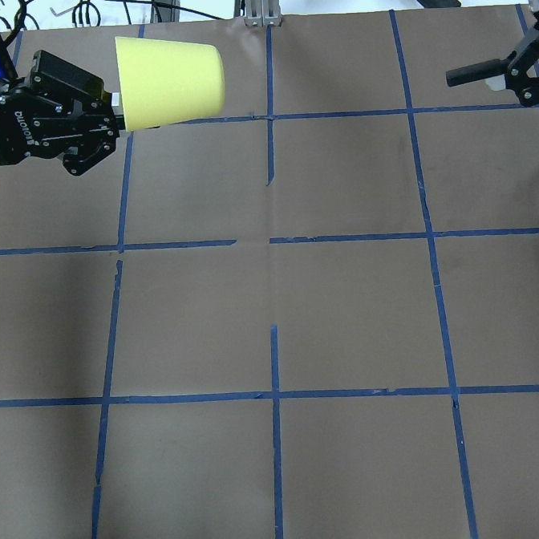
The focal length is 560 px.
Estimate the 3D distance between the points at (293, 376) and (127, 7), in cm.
86.5
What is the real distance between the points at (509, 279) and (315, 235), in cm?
29.6
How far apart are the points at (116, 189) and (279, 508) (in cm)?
55.4
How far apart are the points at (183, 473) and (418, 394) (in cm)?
33.7
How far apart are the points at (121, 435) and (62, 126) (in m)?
0.463
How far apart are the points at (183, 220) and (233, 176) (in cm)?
11.4
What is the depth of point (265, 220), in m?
0.901
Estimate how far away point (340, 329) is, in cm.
82.1
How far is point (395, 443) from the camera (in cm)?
75.0
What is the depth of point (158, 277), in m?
0.869
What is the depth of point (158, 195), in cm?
93.5
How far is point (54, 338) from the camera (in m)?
0.835
